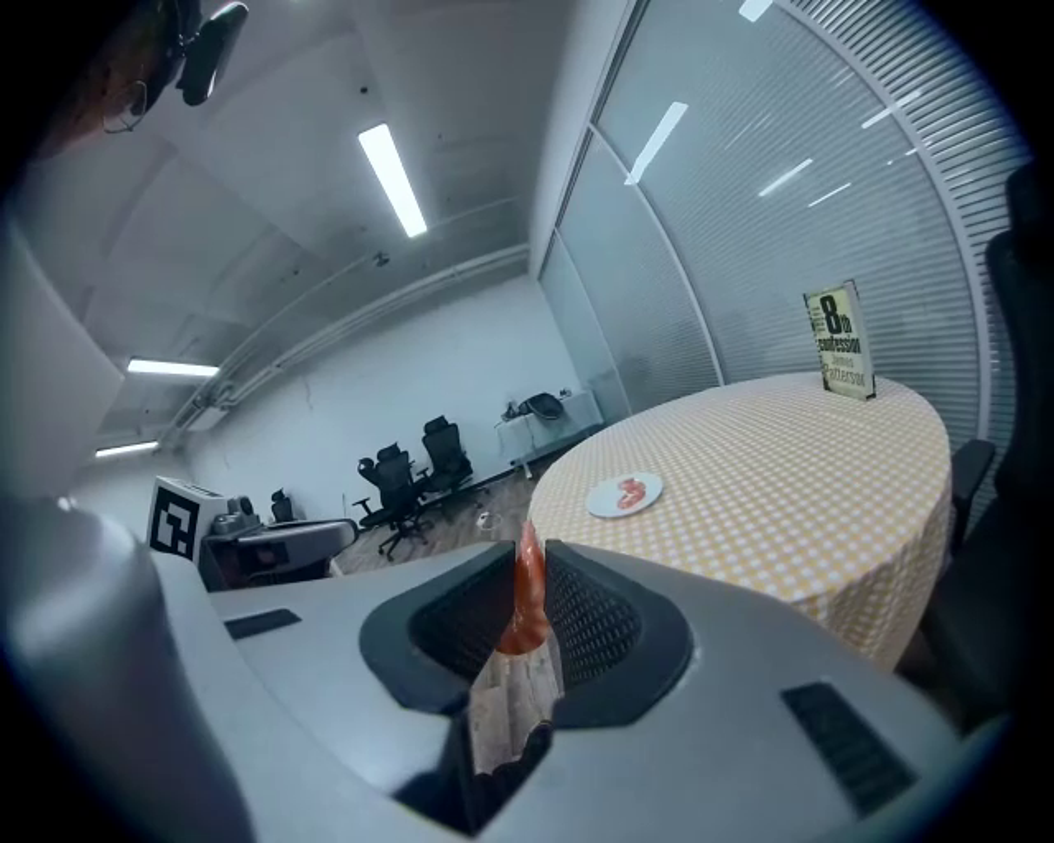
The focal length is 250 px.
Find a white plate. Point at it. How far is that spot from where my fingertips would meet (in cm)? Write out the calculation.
Where the fingertips would meet: pixel (514, 536), depth ≈ 10.7 cm
White plate: pixel (605, 496), depth ≈ 47.7 cm
Ahead = object depth − fingertip depth = 47.7 − 10.7 = 37.0 cm
Right of the fingertips ≈ 15.8 cm
Down from the fingertips ≈ 10.1 cm
Straight-line distance = √(ahead² + right² + down²) = √(37.0² + 15.8² + 10.1²) = 41.5 cm
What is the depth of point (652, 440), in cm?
67.5
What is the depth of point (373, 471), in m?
2.66
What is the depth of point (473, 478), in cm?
327.9
